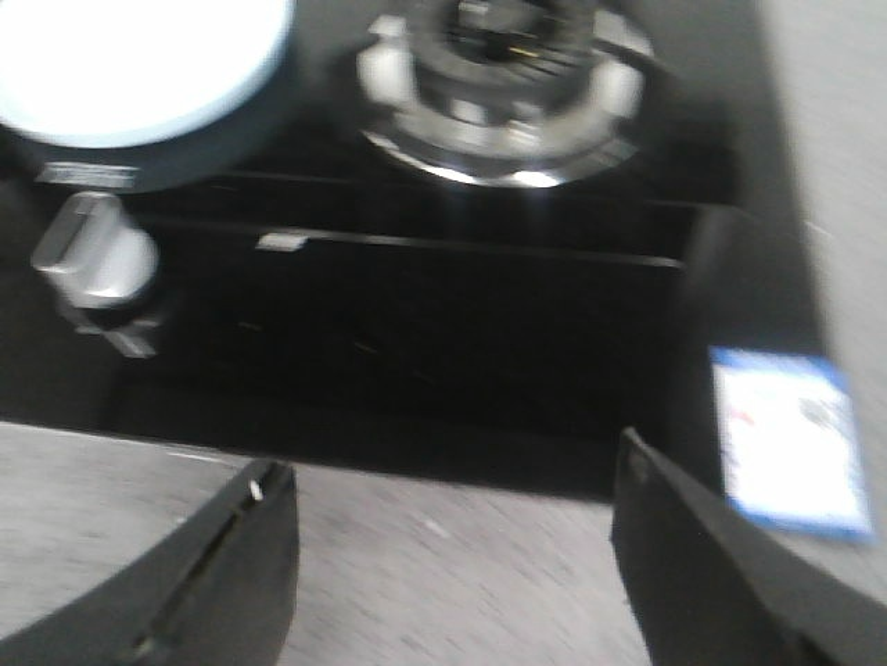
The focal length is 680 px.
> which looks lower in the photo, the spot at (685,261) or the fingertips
The fingertips.
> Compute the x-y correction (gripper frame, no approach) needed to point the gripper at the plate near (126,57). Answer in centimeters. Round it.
Left by 19 cm, up by 7 cm.
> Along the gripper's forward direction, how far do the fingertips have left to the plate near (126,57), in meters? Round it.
0.34 m.
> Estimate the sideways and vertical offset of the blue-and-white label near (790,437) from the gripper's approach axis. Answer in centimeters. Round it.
Right by 13 cm, down by 7 cm.
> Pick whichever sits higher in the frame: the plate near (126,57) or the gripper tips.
The plate near (126,57).
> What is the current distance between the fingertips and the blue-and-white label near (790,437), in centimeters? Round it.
20 cm.
